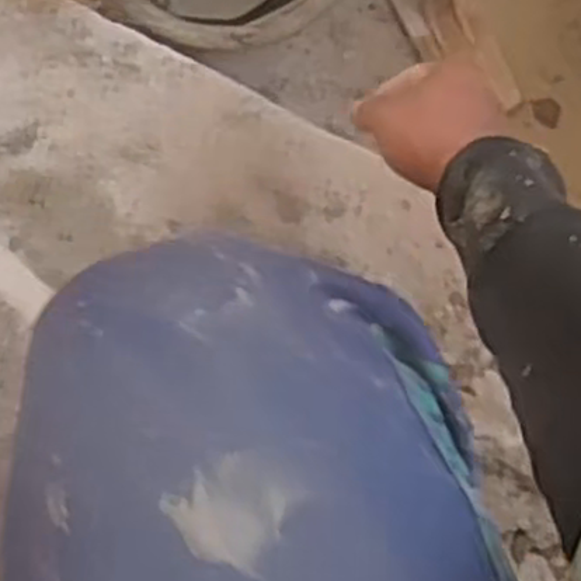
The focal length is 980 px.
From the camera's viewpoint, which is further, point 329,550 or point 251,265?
point 251,265

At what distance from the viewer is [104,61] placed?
793mm

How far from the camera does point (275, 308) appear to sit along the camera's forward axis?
1.134ft

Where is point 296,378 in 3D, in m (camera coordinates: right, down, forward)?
(0.002, 0.029, 0.333)

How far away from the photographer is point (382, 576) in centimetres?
32.4

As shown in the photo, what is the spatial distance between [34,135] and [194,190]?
14.1cm

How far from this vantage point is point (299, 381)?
0.333m

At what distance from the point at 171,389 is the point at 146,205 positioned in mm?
504

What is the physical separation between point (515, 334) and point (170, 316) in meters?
0.197

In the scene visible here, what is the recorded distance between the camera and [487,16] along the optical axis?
1.016 meters

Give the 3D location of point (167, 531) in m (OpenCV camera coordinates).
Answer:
(-0.039, 0.075, 0.309)

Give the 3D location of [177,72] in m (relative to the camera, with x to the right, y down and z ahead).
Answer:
(-0.094, -0.183, 0.804)

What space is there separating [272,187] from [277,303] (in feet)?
1.551

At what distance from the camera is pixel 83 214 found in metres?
0.798

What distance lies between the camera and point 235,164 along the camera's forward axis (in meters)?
0.811

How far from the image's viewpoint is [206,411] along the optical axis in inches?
12.44

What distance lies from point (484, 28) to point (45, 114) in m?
0.470

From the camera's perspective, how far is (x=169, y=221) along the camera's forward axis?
807 millimetres

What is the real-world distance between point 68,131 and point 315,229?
0.221m
